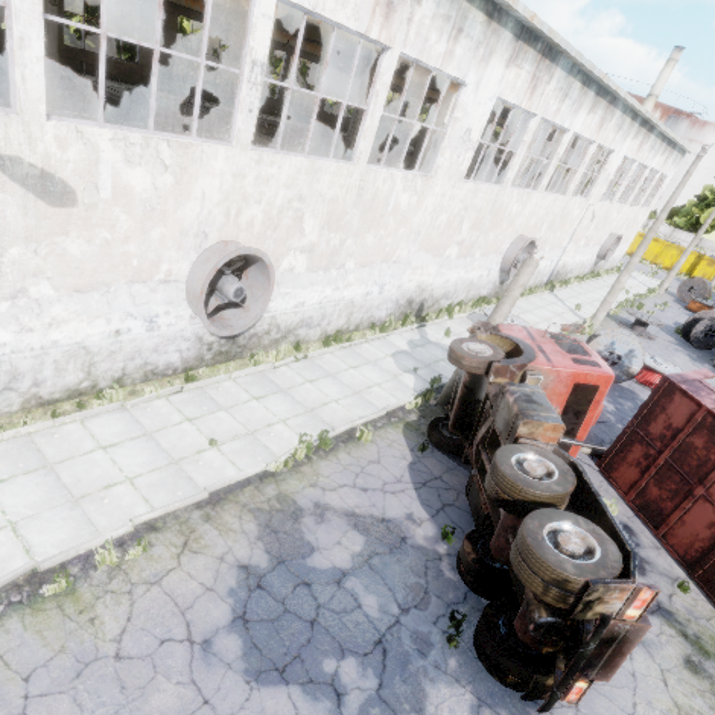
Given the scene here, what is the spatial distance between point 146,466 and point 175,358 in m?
3.43

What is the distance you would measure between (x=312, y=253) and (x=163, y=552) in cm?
892

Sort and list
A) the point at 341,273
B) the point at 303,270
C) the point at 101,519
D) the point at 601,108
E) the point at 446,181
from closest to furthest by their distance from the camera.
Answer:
the point at 101,519, the point at 303,270, the point at 341,273, the point at 446,181, the point at 601,108

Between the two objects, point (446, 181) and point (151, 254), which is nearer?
point (151, 254)

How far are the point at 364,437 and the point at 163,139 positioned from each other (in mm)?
7636

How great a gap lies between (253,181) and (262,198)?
1.64 ft

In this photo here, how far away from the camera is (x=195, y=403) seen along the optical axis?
11.1 meters

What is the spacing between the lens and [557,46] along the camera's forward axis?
1786cm

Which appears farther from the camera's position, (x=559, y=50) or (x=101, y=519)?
(x=559, y=50)

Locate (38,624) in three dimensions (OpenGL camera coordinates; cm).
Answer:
(-430, -360, -587)

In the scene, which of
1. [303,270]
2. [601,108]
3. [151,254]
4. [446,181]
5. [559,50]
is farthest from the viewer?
[601,108]

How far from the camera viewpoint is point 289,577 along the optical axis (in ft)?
25.8

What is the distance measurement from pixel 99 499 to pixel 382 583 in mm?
5199

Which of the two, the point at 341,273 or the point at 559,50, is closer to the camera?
the point at 341,273

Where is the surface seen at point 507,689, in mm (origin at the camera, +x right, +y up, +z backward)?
(2302, -5174, -7446)

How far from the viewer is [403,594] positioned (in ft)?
27.4

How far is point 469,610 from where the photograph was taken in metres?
8.53

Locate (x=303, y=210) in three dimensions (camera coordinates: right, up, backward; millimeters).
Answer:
(-1433, 3680, -12622)

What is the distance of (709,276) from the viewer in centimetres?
5545

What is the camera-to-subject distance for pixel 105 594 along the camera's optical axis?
21.5ft

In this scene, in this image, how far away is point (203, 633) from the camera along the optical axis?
258 inches

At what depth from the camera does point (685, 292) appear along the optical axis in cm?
4300

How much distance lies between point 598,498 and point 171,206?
9188 millimetres
